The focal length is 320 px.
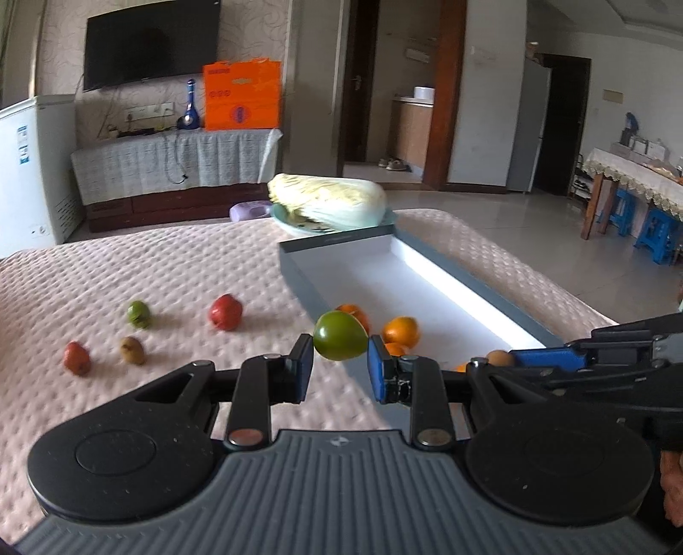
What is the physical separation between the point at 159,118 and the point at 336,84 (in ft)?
3.985

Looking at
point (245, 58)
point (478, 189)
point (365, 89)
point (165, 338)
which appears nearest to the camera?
point (165, 338)

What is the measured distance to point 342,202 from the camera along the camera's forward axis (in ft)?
1.569

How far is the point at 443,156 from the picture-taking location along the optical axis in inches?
100.25

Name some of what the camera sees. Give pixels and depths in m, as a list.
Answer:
- brown kiwi [131, 350]: 0.235 m
- red fruit [225, 312]: 0.290 m
- grey box [299, 273]: 0.326 m
- small green fruit [139, 314]: 0.276 m
- orange box [242, 94]: 1.449 m
- napa cabbage [329, 201]: 0.486 m

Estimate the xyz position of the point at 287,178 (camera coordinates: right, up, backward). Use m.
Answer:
(-0.091, 0.153, -0.524)

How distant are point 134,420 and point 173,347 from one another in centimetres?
24.5

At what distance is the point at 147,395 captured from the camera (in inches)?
2.90

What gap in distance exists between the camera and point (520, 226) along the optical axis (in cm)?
220.4

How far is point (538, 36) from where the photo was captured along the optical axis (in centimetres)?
298.4

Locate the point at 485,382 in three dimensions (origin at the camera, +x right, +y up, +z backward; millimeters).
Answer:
(43, -34, -83)

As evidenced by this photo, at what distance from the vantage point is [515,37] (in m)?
2.088

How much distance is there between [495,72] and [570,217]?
163.9cm

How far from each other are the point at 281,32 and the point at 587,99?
3930mm

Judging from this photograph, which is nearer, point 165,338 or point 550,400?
point 550,400

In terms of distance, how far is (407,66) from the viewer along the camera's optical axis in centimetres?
312.7

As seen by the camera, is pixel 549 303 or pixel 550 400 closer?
pixel 550 400

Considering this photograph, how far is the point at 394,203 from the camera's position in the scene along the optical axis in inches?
94.19
